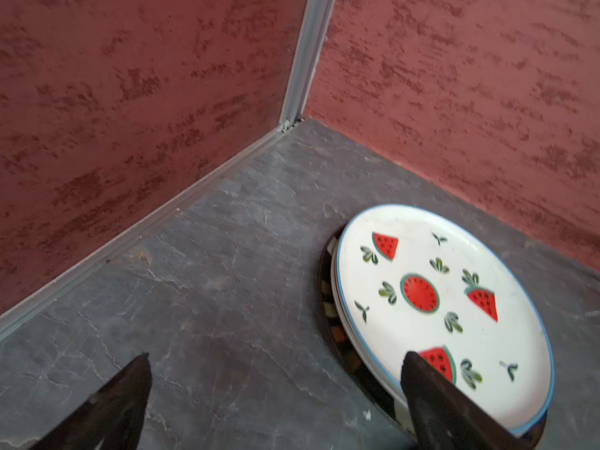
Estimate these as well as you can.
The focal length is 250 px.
[INFO] lens-to-watermelon-printed plate seen at column 425, row 330 distance (cm): 24
[INFO] pixel column 156, row 211 depth estimate (cm): 32
[INFO] pixel column 35, row 39 range from camera (cm): 14
[INFO] pixel column 420, row 324 camera depth (cm): 25
